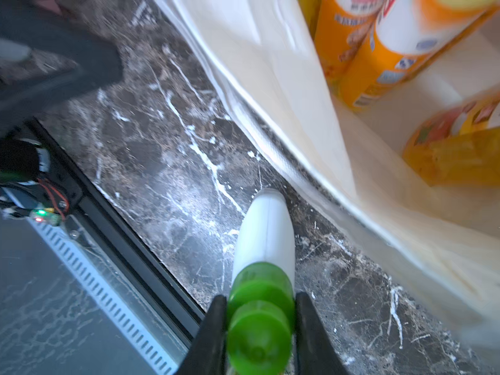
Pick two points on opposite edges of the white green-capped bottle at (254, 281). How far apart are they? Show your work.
Real span ≈ 2.7 cm
Edges: (232, 281), (293, 282)
Span in pixels = √((293 - 232)² + (282 - 281)²) = 61 px
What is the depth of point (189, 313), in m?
0.338
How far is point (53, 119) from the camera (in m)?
0.353
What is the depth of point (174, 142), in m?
0.329
